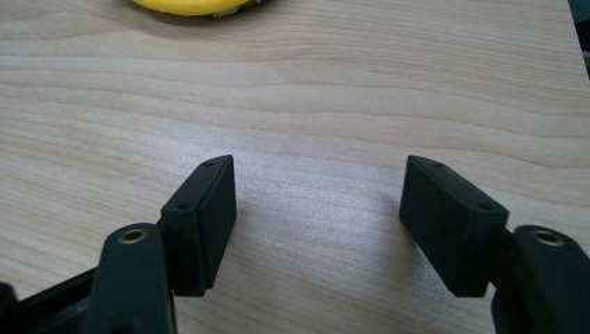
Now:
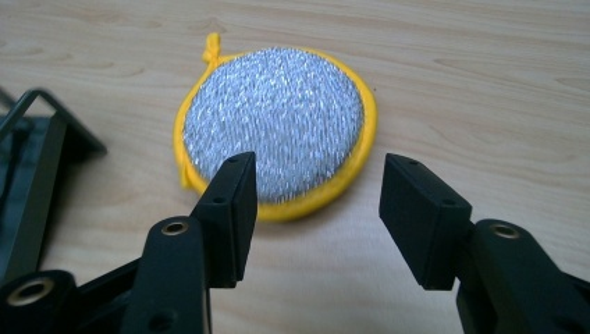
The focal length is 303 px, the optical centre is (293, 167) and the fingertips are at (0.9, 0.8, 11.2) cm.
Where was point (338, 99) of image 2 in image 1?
out of view
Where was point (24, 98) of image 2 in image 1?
out of view
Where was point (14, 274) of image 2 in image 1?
out of view
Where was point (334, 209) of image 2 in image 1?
[261, 12]
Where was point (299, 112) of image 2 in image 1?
out of view
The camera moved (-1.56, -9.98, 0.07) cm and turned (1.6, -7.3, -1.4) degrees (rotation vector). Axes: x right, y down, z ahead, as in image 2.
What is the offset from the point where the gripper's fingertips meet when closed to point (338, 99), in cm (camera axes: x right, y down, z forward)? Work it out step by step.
Same point in image 1: out of view, so can't triangulate
Estimated depth ≈ 16.6 cm
Right of the camera = (x - centre x) * depth / focal length = (338 - 293) * 16.6 / 303 = 2.5 cm
Down from the camera = (y - centre y) * depth / focal length = (99 - 167) * 16.6 / 303 = -3.7 cm
From the fingertips = (right, down, depth) - fingertips = (2.5, -3.7, 16.6) - (0.9, 0.8, 11.2) = (1.6, -4.5, 5.4) cm
Between the fingers? no
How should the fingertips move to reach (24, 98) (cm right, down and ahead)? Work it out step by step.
Same point in image 1: out of view, so can't triangulate
Estimated depth ≈ 14.5 cm
Right of the camera ≈ -13.0 cm
Down from the camera ≈ -3.4 cm
From the fingertips = (right, down, depth) - fingertips = (-13.0, -3.4, 14.5) - (0.9, 0.8, 11.2) = (-13.9, -4.2, 3.3) cm
Between the fingers? no
